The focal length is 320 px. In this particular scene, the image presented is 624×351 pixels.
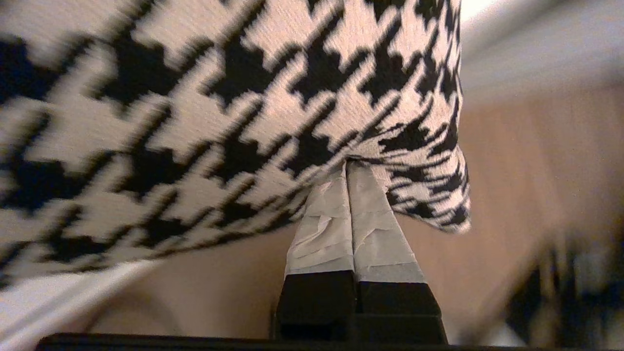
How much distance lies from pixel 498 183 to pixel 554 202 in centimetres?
29.7

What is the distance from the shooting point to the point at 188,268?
680mm

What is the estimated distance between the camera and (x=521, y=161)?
125.1 centimetres

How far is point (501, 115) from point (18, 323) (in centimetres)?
152.7

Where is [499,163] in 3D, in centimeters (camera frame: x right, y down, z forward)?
(73.4, -5.3, 121.9)

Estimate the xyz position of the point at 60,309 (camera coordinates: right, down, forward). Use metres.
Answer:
(-0.419, 0.222, 0.524)

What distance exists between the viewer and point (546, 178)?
128.7cm

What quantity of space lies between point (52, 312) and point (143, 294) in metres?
0.146

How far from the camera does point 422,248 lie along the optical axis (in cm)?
99.3

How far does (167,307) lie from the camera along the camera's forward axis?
0.653 meters

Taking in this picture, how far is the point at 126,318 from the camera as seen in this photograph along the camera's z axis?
2.029 feet

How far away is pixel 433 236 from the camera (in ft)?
3.368

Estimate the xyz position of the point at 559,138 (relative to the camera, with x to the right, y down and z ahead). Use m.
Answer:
(1.075, -0.167, 1.348)

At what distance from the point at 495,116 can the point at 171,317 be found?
129.4 centimetres

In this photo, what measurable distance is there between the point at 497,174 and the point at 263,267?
974 millimetres

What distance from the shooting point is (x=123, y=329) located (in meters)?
0.617

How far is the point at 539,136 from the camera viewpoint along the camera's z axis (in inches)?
51.39
